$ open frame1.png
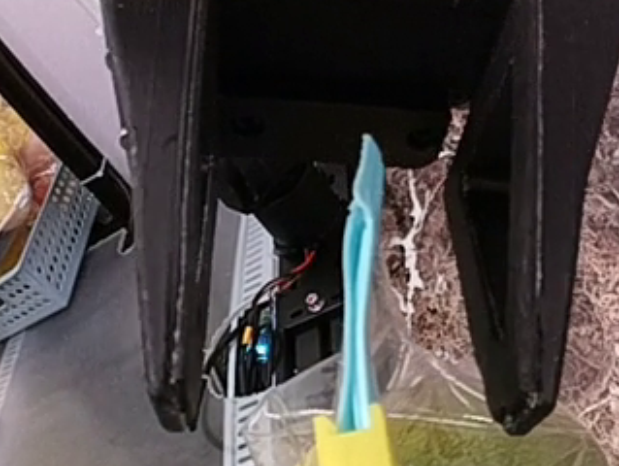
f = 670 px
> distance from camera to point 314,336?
Its depth is about 47.2 cm.
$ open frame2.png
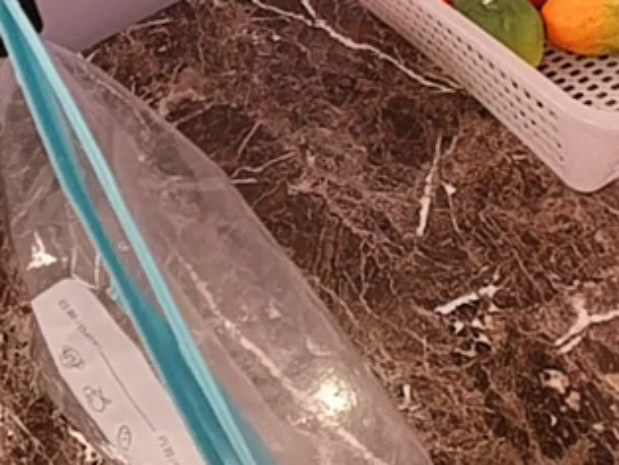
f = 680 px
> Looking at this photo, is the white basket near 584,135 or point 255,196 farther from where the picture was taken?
Point 255,196.
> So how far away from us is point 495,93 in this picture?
I'd say 41.8 cm.
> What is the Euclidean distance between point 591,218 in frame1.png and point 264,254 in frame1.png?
~28.2 cm
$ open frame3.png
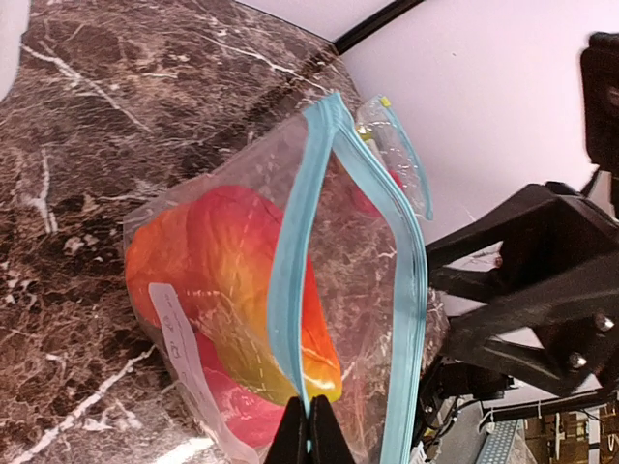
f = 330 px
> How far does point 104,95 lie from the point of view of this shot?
About 25.2 cm from the camera.
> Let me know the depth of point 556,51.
The camera is 46.5 cm from point 556,51.
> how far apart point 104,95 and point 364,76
About 65.7 cm apart.
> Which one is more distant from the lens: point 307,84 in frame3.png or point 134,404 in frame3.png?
Point 307,84 in frame3.png is more distant.
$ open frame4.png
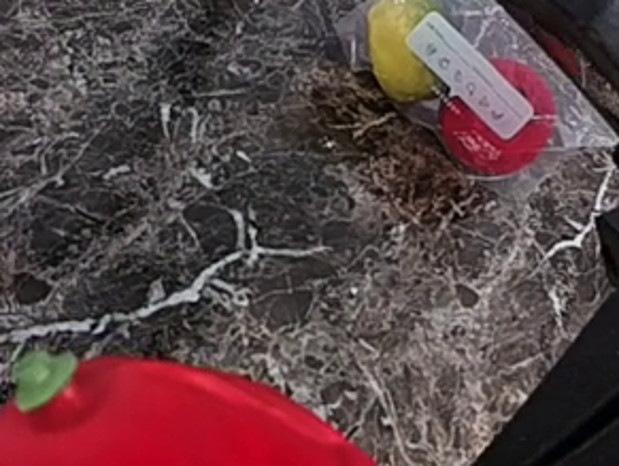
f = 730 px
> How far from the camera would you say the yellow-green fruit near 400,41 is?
It's 43.4 cm away.
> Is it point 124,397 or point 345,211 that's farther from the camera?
Point 345,211 is more distant.
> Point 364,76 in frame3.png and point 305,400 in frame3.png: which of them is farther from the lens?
Point 364,76 in frame3.png is the more distant one.
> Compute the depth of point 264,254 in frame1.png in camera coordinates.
The camera is 57.7 cm from point 264,254 in frame1.png.
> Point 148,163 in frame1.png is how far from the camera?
I'd say 8.6 cm.
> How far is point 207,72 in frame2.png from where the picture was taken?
Looks like 55.1 cm.
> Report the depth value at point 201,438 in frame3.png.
22.3 cm or so.
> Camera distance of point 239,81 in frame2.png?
About 53.5 cm.
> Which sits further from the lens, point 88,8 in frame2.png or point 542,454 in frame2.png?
My answer is point 88,8 in frame2.png.
